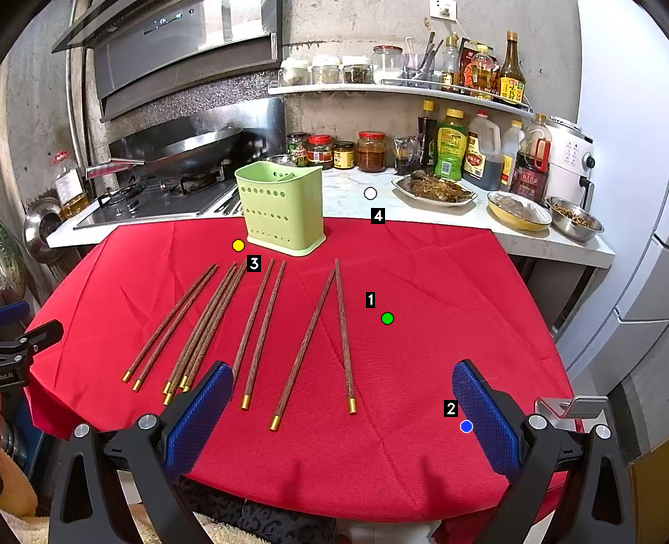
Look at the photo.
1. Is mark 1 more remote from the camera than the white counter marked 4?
no
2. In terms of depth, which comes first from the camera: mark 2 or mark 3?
mark 2
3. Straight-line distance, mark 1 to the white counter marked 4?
~17.3 inches
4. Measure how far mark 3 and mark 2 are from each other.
~18.2 inches
